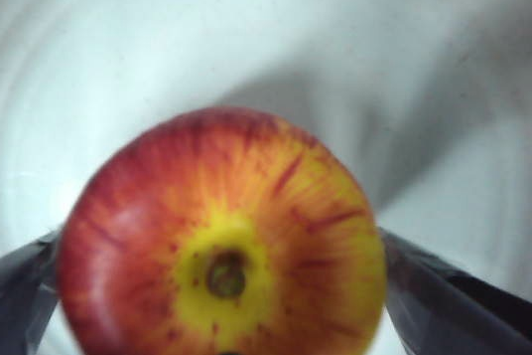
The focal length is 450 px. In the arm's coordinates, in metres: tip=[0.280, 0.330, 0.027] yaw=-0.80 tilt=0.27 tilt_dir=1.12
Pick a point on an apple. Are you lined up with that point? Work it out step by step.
Apple: pixel (223, 250)
Going straight down, the gripper lands at: (221, 240)
Gap right in the picture ≈ 0.005 m
Gap up in the picture ≈ 0.015 m (measured in the arm's xy plane; from this camera angle, the point appears below the landing spot)
Picture right, in the arm's axes = (cos(yaw), sin(yaw)) = (cos(-0.80), sin(-0.80)) = (0.697, -0.717)
Picture up, in the arm's axes = (-sin(yaw), cos(yaw)) = (0.717, 0.697)
Move = gap right × picture right + gap up × picture up = 0.005 × (0.697, -0.717) + 0.015 × (0.717, 0.697) = (0.014, 0.007) m
New position = tip + move = (0.280, 0.330) + (0.014, 0.007) = (0.294, 0.337) m
Distance to move = √(0.014² + 0.007²) = 0.016 m
Lined up (within 0.02 m)? 0.016 < 0.02, so yes
